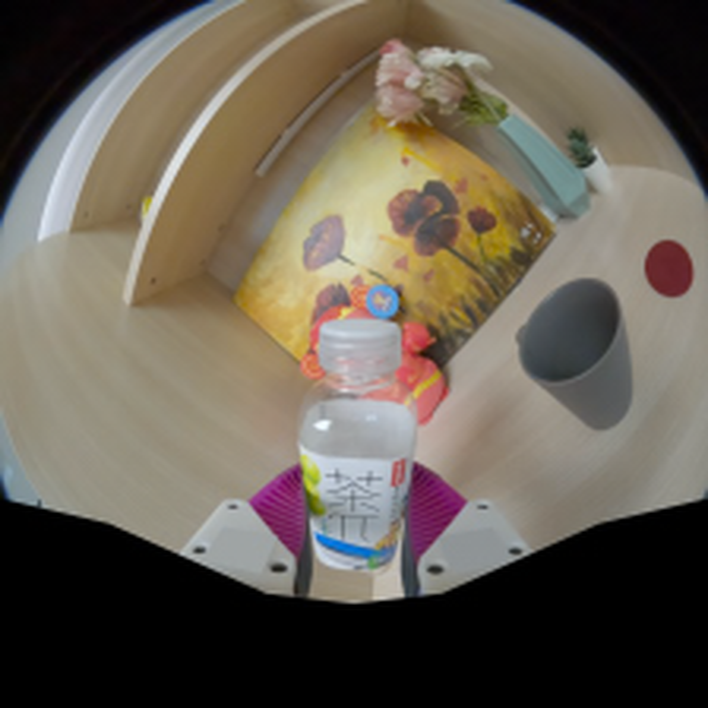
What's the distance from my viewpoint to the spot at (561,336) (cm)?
That's 17.9 cm.
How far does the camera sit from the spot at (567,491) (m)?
That's 0.152 m.
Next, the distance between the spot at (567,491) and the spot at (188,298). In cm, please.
Estimated: 60.9 cm.
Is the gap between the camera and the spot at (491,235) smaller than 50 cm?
Yes.
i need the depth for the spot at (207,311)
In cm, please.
Its depth is about 45.6 cm.
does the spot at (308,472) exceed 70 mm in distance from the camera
Yes.
